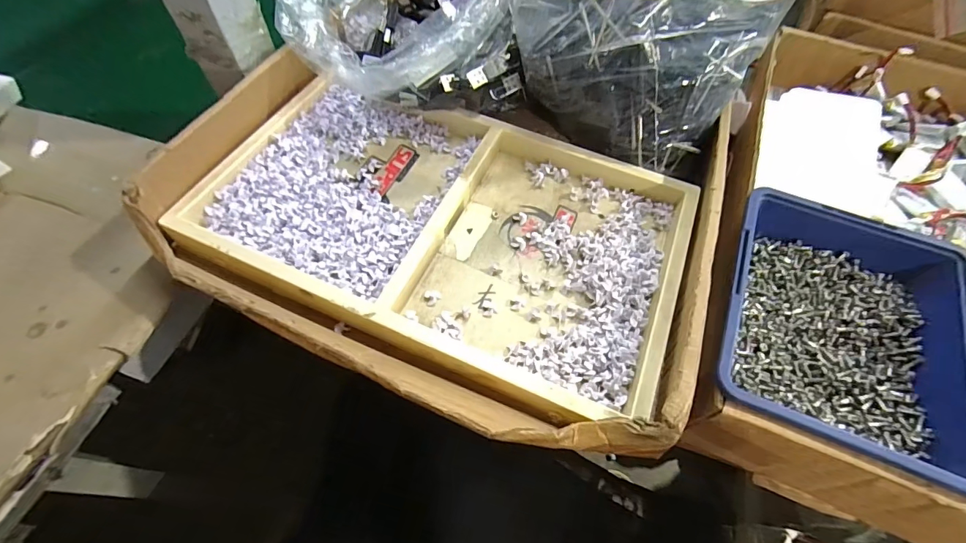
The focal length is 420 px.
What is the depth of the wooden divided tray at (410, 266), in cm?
29.6
